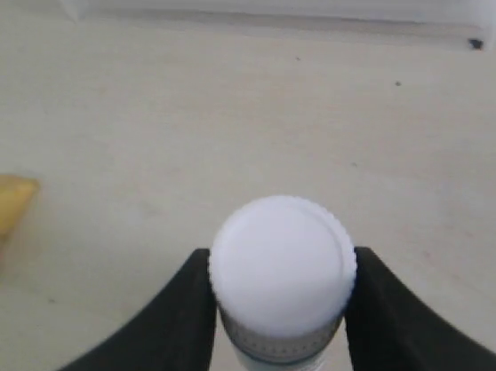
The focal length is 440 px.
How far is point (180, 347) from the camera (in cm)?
7.9
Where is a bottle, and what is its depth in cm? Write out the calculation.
Position in the image: (283, 275)
Edge pixels: (282, 195), (282, 367)
Apparent span = 367 - 195 = 172 px
Physical span ≈ 4.0 cm
Depth = focal length * physical span / apparent span = 440 * 4.0 / 172 = 10.2 cm
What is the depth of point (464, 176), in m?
0.211
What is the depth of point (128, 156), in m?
0.287
